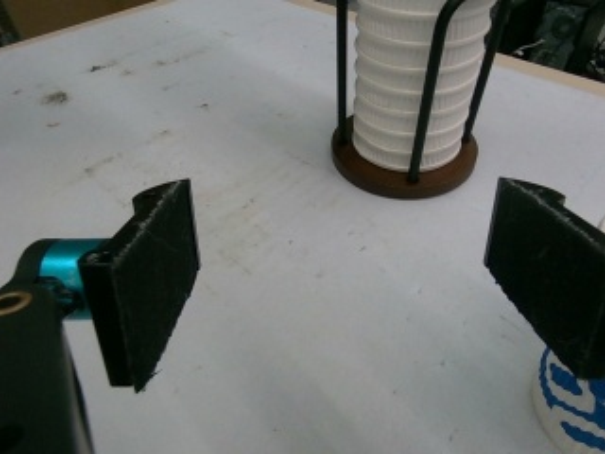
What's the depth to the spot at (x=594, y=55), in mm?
1649 millimeters, roughly.
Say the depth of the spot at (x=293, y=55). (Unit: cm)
Roughly 45 centimeters.
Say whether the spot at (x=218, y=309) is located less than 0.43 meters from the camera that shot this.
Yep.
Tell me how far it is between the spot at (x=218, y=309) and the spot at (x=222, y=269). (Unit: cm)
~3 centimeters
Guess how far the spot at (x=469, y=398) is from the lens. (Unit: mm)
It's 182 millimeters away.
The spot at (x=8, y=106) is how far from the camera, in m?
0.40 meters, roughly.
